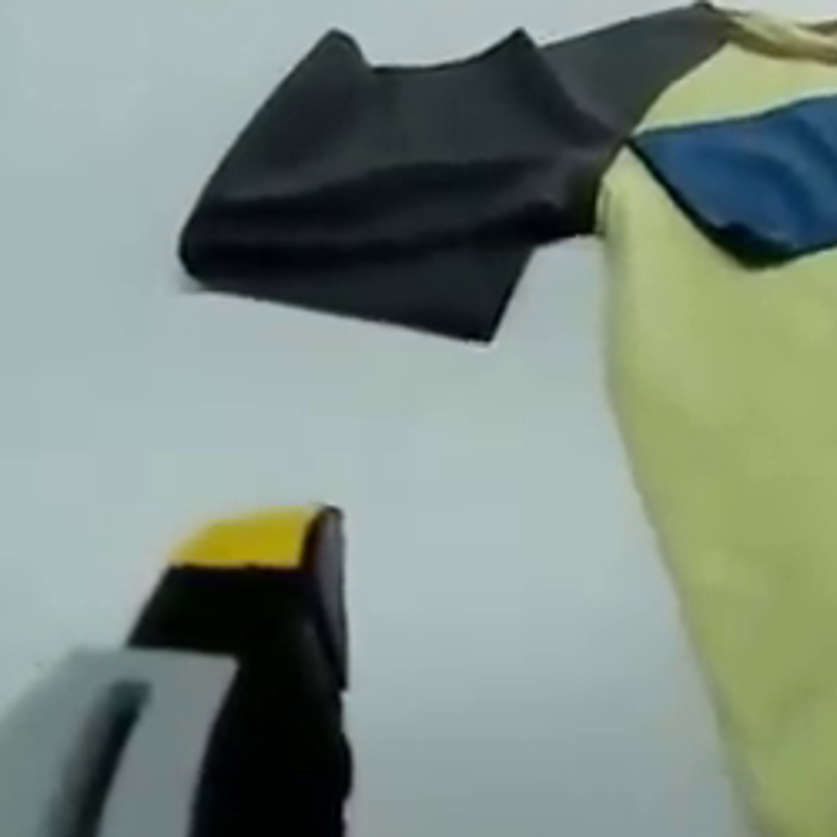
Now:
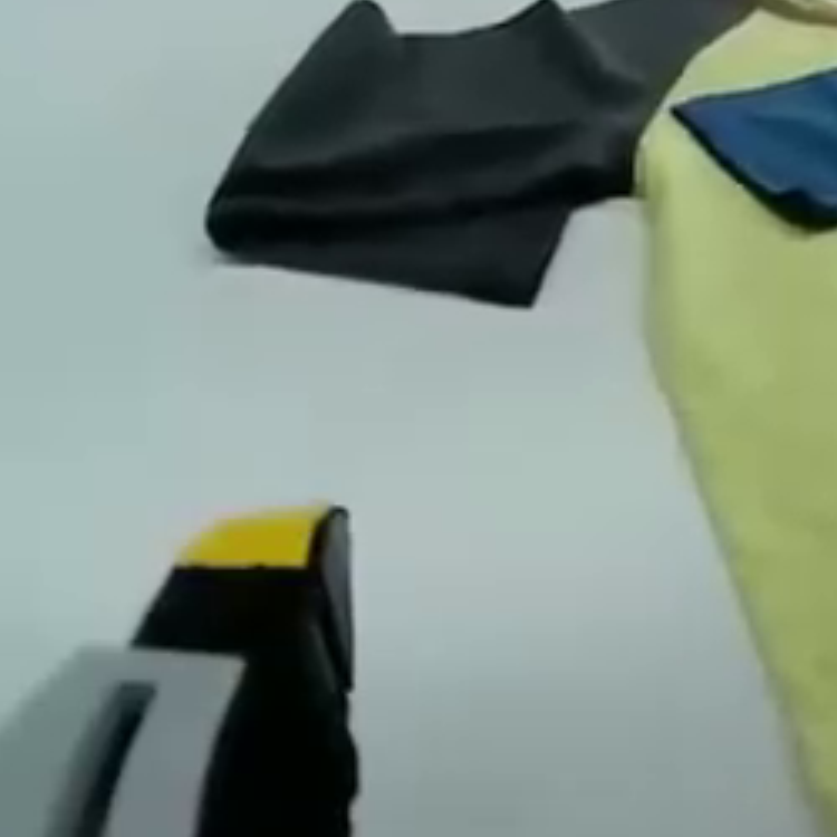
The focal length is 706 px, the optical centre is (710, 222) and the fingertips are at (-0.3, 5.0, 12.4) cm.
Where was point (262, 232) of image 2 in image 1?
[231, 262]
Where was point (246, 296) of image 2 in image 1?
[215, 325]
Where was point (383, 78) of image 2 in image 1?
[353, 111]
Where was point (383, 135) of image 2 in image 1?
[351, 168]
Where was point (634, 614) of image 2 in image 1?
[586, 648]
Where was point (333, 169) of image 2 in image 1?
[301, 201]
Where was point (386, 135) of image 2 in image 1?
[354, 169]
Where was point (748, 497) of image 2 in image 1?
[700, 534]
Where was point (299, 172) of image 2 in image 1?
[269, 204]
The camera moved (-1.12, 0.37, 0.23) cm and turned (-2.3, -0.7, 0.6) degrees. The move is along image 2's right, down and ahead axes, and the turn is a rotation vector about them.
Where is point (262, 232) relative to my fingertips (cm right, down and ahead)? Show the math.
Match in image 1: (231, 262)
Lens distortion: too large to triangulate
Estimated depth ≈ 21.5 cm
Right of the camera ≈ -16.0 cm
Down from the camera ≈ 0.4 cm
Offset = (right, down, depth) - fingertips = (-16.0, 0.4, 21.5) - (-0.3, 5.0, 12.4) = (-15.7, -4.6, 9.1) cm
If I closed now, would that point be between the fingertips? no
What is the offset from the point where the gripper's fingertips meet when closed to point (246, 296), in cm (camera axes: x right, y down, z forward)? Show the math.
Match in image 1: (215, 325)
Lens distortion: too large to triangulate
Estimated depth ≈ 20.0 cm
Right of the camera ≈ -15.7 cm
Down from the camera ≈ 2.5 cm
Offset = (right, down, depth) - fingertips = (-15.7, 2.5, 20.0) - (-0.3, 5.0, 12.4) = (-15.4, -2.5, 7.6) cm
If I closed now, would that point be between the fingertips? no
